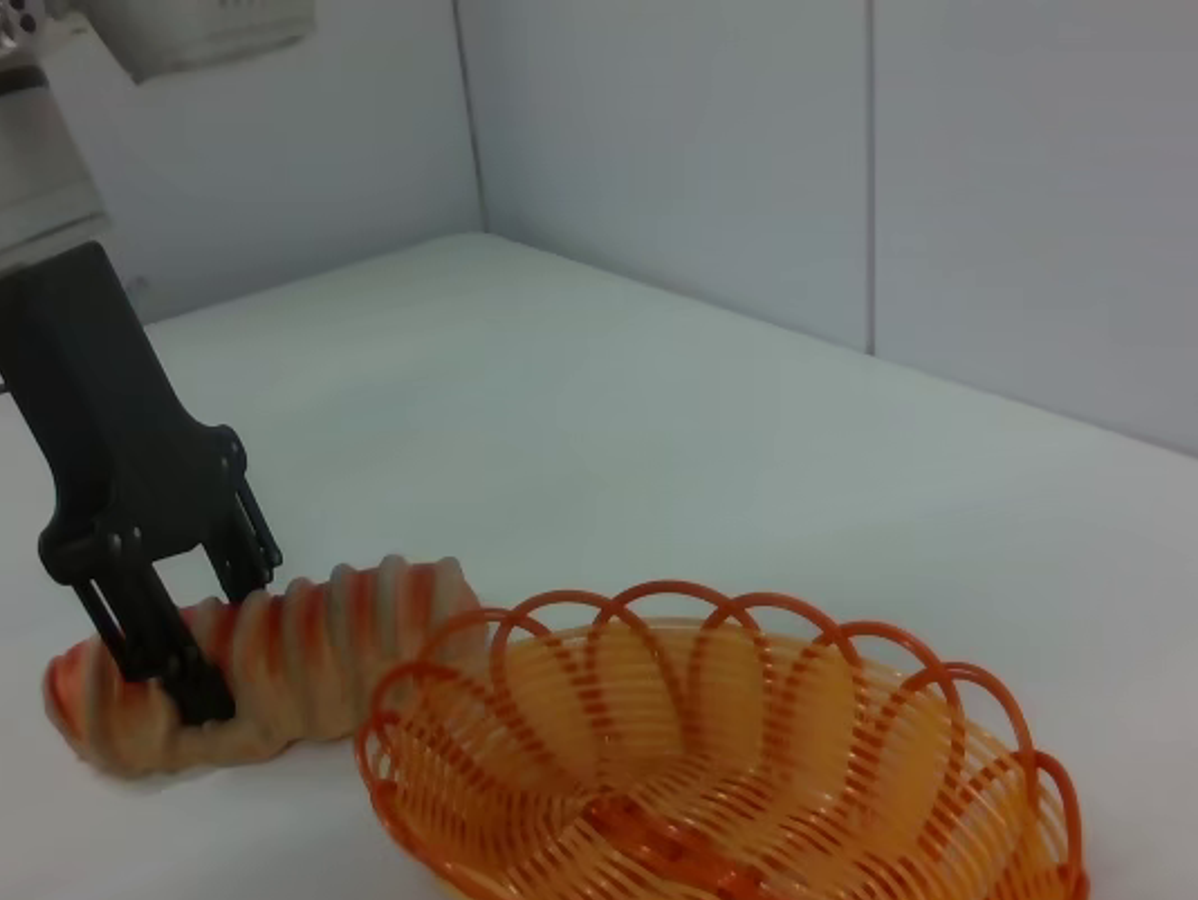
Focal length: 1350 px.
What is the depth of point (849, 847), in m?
0.343
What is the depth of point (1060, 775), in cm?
29.8
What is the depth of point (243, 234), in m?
0.915
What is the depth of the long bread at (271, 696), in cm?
43.5
